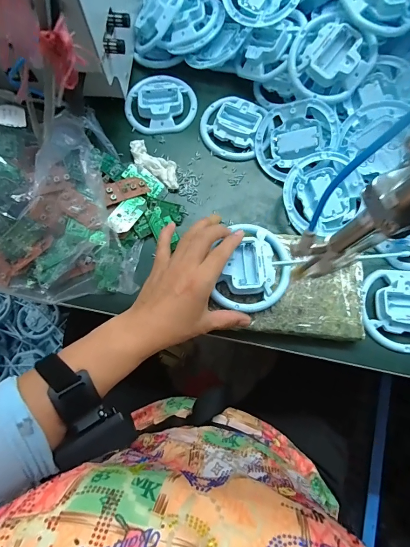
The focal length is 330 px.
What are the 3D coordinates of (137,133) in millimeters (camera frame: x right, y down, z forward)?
(-98, -203, 473)

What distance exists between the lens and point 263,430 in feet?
1.382

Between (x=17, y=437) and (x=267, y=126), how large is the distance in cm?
44.8

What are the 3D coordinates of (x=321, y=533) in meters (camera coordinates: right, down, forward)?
(0.065, 0.146, 0.183)

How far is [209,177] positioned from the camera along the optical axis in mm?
453

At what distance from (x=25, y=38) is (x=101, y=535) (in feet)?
0.996

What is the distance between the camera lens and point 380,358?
1.273 ft

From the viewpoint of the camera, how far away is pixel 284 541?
17.5 cm

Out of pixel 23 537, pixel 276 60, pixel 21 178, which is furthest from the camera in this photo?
pixel 276 60

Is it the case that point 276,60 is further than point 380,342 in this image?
Yes

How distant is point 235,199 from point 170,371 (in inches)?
30.59

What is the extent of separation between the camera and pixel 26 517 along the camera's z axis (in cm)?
17.8

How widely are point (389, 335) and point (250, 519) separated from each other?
29.0 centimetres

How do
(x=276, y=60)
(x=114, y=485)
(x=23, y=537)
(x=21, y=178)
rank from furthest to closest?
1. (x=276, y=60)
2. (x=21, y=178)
3. (x=114, y=485)
4. (x=23, y=537)

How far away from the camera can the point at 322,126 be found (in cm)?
42.3

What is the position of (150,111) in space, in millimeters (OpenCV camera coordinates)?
(-78, -232, 464)

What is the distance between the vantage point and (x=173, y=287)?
0.322 metres

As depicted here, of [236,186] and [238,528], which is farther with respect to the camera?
[236,186]

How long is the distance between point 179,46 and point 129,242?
0.966 ft

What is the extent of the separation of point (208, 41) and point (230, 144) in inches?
5.88

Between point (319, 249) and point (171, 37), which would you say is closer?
point (319, 249)

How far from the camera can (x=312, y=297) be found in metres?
0.383

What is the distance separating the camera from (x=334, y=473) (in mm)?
481
